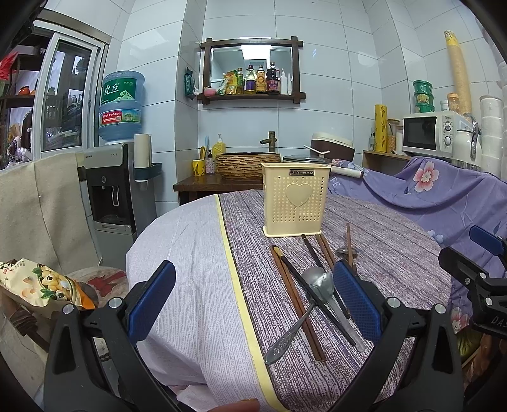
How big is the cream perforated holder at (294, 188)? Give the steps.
Actual size ≈ 13.5 cm
Opposite edges: (263, 200), (325, 199)
Apparent size = √((325 - 263)² + (200 - 199)²) = 62 px
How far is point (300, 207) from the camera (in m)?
0.41
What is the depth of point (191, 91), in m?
1.01
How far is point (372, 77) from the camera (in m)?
1.14
